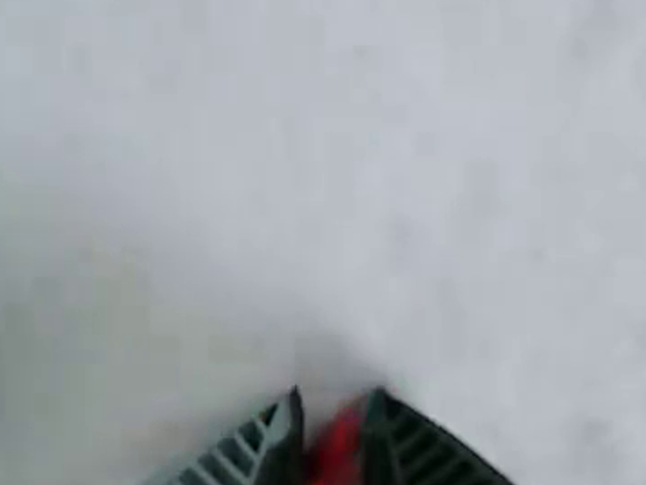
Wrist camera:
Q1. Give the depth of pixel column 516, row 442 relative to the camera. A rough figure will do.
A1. 0.13m

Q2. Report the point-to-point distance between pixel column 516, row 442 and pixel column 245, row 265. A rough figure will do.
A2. 0.05m

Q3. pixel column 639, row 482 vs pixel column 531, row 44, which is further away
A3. Pixel column 639, row 482

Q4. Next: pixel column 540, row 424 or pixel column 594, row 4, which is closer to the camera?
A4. Pixel column 594, row 4

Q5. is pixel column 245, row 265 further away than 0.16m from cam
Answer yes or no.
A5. No

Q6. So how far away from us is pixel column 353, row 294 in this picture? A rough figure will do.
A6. 0.12m

